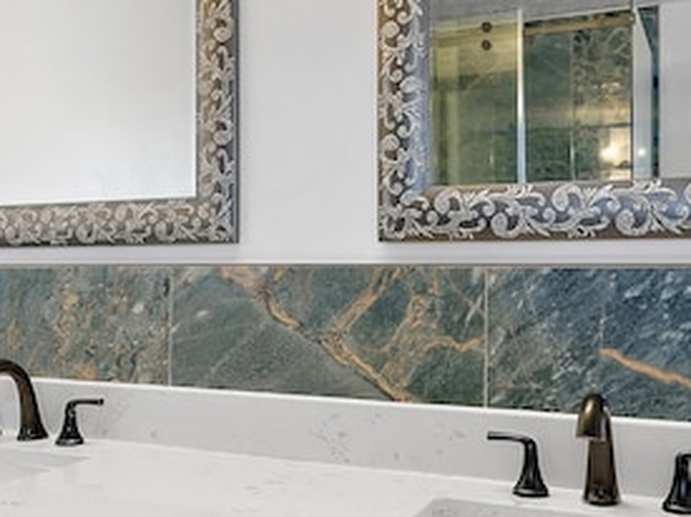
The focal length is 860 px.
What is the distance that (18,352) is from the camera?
1.80 meters

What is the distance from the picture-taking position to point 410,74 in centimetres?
146

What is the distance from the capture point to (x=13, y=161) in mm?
1846

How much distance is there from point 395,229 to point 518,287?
0.23 meters

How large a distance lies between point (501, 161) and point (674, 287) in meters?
0.33

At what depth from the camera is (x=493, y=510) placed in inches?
48.7

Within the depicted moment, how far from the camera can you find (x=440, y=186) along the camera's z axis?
1452 millimetres

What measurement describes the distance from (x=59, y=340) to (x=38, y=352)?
0.06 metres

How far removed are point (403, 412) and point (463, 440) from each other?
0.36 ft

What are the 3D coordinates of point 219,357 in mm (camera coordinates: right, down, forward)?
(-237, 187, 1607)

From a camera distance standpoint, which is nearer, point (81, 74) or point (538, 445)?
point (538, 445)

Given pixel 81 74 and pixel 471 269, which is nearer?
pixel 471 269

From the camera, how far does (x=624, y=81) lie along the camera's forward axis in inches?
52.8

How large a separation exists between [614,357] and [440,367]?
0.28 m

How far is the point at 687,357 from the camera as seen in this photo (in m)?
1.29

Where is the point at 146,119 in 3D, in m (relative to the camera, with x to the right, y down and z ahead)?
(-0.39, -0.27, 1.70)

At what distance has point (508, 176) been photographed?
55.5 inches

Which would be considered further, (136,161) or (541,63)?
(136,161)

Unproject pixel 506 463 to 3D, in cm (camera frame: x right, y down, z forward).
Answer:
(26, 33, 136)

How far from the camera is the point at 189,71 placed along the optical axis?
1.65 metres

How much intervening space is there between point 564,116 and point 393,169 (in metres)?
0.29
